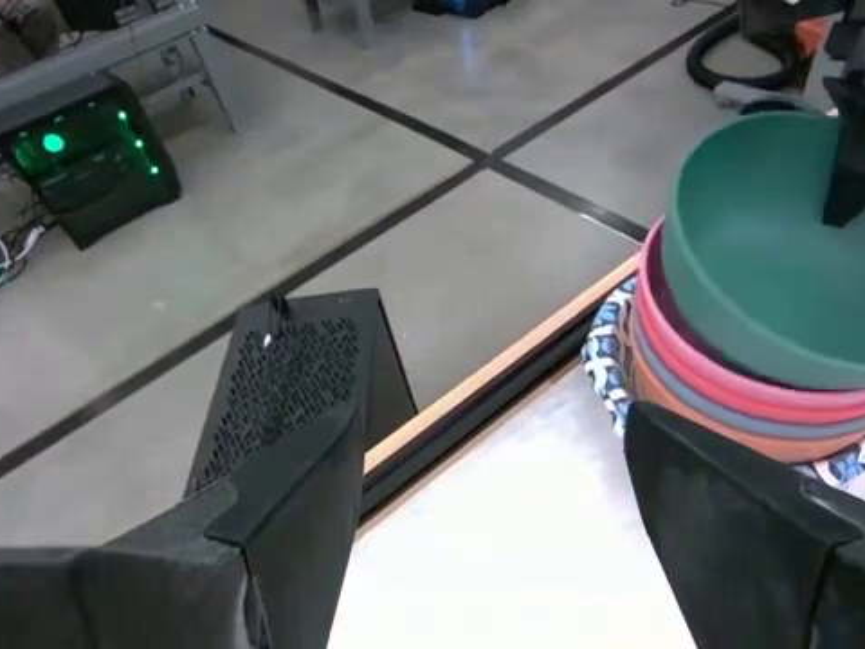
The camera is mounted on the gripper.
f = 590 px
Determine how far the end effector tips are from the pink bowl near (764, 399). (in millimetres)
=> around 232 millimetres
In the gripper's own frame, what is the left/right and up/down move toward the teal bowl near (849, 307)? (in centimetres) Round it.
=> right by 22 centimetres, then down by 4 centimetres
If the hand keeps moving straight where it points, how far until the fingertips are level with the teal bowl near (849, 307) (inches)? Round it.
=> around 8 inches
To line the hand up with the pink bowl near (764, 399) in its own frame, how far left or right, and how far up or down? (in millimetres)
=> right by 149 millimetres, then down by 75 millimetres
